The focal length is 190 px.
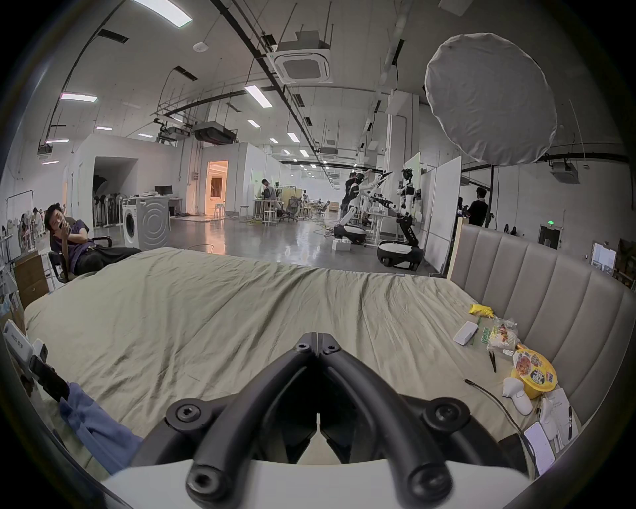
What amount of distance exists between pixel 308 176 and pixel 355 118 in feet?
9.87

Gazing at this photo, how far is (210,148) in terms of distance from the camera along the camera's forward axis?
603.4 cm

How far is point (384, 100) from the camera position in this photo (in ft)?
15.08

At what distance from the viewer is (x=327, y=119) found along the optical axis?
625.3 cm

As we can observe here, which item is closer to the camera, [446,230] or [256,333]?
[256,333]

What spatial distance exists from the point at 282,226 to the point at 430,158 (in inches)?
238.97

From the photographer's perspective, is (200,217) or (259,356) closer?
(259,356)

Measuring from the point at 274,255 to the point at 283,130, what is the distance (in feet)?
19.95

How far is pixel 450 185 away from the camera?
7.294ft

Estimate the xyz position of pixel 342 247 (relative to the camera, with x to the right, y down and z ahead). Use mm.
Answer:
(453, -137, 3459)

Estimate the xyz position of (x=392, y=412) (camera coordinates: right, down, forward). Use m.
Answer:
(0.025, 0.053, 0.045)

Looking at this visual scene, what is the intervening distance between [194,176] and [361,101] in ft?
22.43

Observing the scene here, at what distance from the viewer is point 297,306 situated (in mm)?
615

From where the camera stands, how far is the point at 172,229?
13.771ft

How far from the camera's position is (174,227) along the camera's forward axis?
437.4 centimetres

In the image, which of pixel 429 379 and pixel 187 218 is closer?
pixel 429 379

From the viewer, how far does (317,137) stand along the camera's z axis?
23.140ft

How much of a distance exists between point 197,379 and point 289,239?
3.95m

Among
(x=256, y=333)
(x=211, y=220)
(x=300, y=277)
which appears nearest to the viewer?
(x=256, y=333)

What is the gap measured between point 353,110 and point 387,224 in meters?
4.61

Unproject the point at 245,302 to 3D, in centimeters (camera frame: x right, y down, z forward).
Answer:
(-24.7, 16.1, 59.5)

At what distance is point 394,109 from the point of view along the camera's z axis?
353.0cm

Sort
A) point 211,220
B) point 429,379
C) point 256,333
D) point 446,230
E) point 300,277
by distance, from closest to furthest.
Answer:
point 429,379
point 256,333
point 300,277
point 446,230
point 211,220
